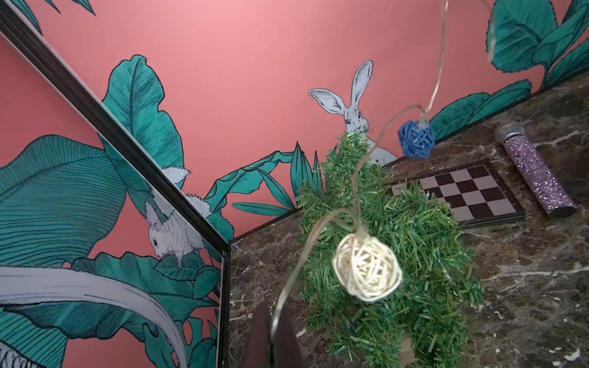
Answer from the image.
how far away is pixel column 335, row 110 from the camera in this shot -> I'd say 66.6 centimeters.
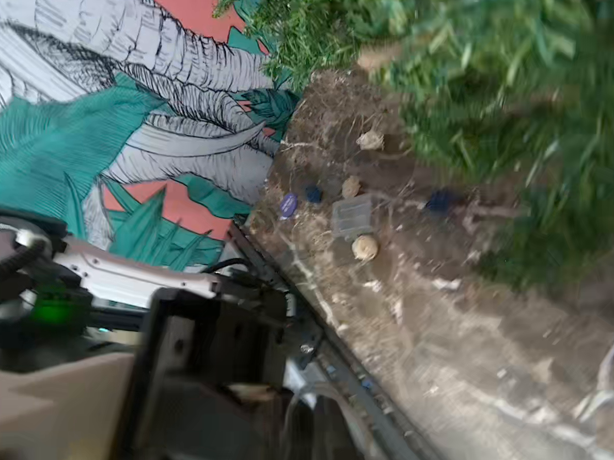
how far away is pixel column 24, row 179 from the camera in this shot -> I'd say 58.5 centimeters.
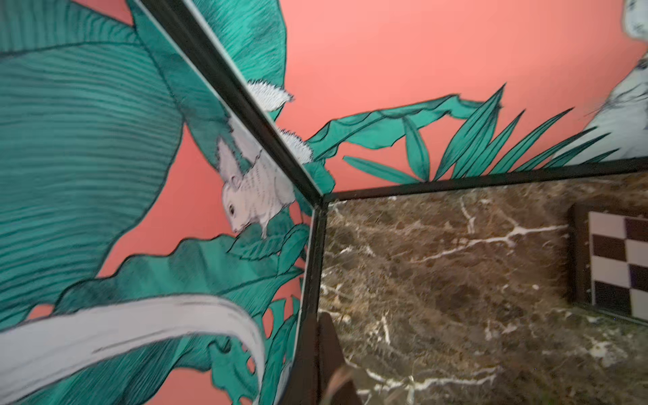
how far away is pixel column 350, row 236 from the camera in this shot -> I'd say 50.5 centimeters.
